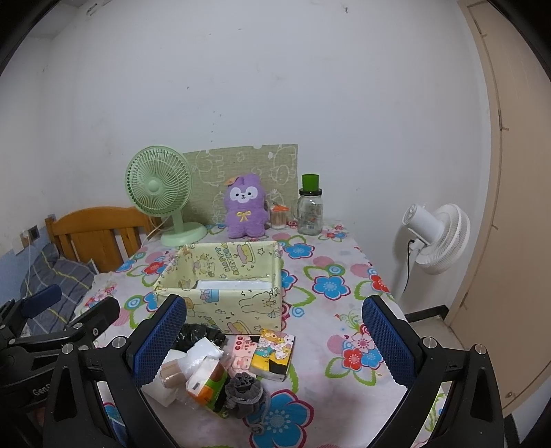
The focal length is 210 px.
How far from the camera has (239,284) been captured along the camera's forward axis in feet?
1.399

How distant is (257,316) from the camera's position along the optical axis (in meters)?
0.293

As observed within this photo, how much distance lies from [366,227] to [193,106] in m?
0.820

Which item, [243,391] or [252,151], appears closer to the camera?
[243,391]

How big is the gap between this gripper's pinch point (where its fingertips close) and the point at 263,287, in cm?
30.2

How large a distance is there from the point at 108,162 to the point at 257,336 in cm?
92.5

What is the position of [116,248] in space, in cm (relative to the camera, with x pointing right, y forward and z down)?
(-77.2, 83.6, 6.2)

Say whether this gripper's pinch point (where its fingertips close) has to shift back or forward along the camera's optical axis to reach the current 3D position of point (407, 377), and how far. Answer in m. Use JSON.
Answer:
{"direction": "back", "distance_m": 0.074}

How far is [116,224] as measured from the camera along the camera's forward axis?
0.767 metres

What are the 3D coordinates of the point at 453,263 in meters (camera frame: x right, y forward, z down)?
(0.609, 0.526, 0.092)

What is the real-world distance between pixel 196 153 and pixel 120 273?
48.6cm

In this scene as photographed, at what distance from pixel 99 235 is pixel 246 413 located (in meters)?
1.051

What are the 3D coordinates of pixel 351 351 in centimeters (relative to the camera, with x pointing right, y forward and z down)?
(11.9, 27.3, 17.6)

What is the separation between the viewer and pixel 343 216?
0.794 meters

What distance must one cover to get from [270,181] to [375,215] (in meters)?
0.440

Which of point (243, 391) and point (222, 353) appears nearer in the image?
point (243, 391)

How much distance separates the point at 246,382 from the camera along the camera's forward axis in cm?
19.4

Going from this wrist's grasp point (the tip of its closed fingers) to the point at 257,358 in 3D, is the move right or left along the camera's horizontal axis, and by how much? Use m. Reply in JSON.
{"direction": "left", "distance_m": 0.023}

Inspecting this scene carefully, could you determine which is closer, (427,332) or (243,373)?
(243,373)

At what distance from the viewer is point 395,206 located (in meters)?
0.774

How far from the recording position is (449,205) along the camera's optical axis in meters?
0.608

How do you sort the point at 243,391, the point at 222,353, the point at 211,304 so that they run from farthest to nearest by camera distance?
the point at 211,304
the point at 222,353
the point at 243,391

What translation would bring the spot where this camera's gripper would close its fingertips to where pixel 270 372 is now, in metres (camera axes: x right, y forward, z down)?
(-0.005, 0.102, 0.137)

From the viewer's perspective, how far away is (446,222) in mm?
589

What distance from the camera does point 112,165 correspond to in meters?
0.687

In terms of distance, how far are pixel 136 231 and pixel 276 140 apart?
27.50 inches

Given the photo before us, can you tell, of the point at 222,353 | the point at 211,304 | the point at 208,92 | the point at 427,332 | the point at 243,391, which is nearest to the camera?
the point at 243,391
